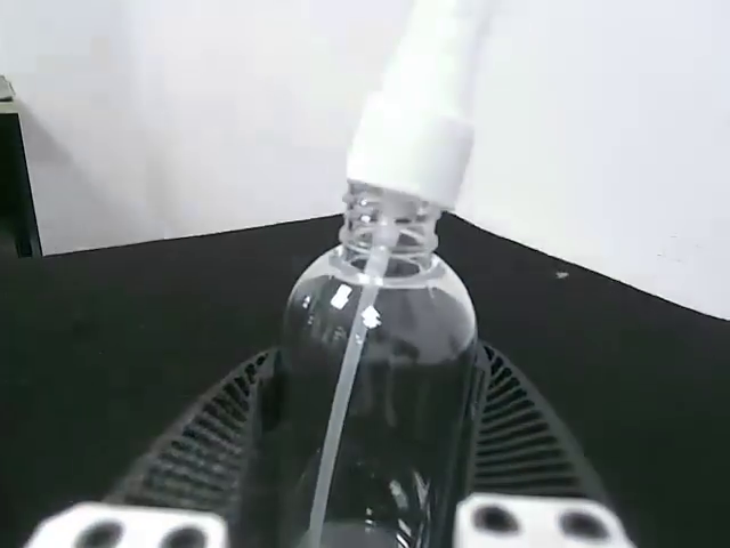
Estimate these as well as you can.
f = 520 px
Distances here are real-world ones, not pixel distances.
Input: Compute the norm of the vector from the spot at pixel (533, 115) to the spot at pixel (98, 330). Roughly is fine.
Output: 35 cm
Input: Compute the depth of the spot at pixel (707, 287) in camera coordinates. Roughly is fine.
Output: 33 cm
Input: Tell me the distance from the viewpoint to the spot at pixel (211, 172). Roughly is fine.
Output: 92 cm
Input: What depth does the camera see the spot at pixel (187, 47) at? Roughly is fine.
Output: 87 cm
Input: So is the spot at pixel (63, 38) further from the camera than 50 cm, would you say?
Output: Yes
